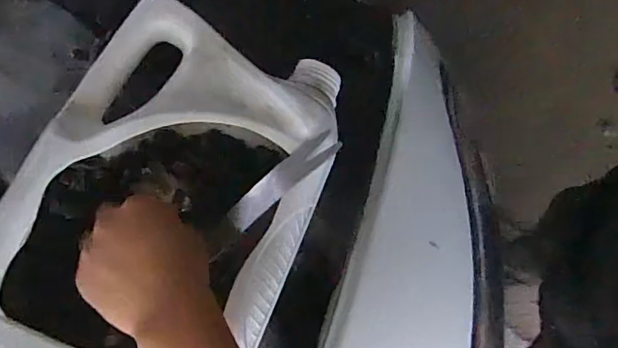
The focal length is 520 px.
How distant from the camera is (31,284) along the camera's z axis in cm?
39.0

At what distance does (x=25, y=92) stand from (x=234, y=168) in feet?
0.757

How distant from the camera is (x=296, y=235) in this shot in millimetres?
400

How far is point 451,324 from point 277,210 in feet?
0.723

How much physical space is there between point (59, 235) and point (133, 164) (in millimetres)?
84

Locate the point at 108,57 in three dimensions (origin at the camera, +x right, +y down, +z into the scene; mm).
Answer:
(-164, -95, 420)

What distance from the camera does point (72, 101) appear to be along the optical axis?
0.404 m

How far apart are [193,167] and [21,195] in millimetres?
146

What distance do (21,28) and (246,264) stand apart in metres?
0.358

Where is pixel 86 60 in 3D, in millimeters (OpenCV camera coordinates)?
(-218, -111, 504)

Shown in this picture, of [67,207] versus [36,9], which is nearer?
[67,207]

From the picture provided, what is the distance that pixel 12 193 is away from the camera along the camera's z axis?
36.6 cm

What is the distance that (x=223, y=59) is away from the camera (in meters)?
0.422

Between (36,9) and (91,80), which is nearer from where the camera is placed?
(91,80)

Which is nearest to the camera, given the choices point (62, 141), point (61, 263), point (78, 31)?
point (62, 141)

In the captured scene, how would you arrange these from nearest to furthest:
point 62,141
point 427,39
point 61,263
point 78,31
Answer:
point 62,141 < point 61,263 < point 78,31 < point 427,39

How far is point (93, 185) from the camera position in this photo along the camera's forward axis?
433 millimetres

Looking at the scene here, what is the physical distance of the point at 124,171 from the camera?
0.447 meters

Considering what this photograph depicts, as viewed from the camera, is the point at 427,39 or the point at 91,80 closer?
the point at 91,80

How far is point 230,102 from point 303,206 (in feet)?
0.328

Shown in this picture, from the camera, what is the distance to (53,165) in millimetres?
364

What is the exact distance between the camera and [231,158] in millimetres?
478

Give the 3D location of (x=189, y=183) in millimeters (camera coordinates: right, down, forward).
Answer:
(-107, 8, 463)
